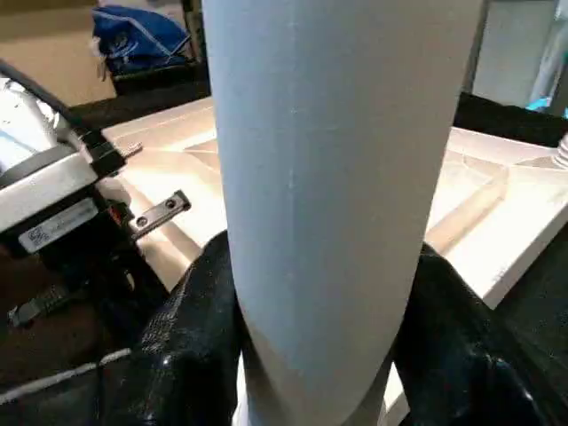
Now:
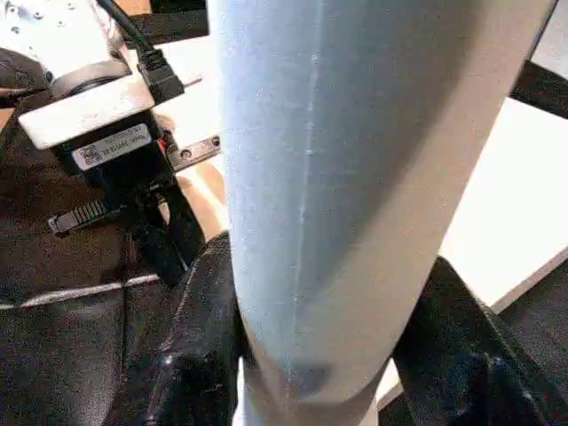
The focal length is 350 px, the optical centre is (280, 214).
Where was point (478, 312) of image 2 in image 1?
on the gripper
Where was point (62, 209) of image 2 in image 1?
[28, 301]
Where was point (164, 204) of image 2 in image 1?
[128, 275]
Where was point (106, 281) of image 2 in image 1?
[79, 364]
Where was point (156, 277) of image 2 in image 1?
[130, 350]
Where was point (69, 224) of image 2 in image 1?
[32, 313]
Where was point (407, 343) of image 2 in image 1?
on the gripper
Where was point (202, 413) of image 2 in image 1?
on the gripper
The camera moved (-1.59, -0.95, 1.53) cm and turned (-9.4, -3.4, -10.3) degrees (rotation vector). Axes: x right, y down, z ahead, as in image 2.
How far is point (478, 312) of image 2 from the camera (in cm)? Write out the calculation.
Match in image 1: it moves with the camera, so can't triangulate
Estimated depth: about 6.7 cm
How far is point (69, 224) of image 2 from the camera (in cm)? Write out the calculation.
Match in image 1: (32, 313)
Lens distortion: small
Without the rotation = (32, 313) rotated by (9.4, 3.4, 10.3) degrees = (59, 210)
Disparity in y = 210 - 224 = -14 px
Pixels from centre = 210 - 214 = -4 px
Depth = (focal length * move down - pixels from centre * move ahead) / disparity = (350 * (-0.95) - (-4) * 1.53) / (-14) = (-332.5 - (-6.12)) / (-14) = -326.38 / (-14) = 23.3 cm
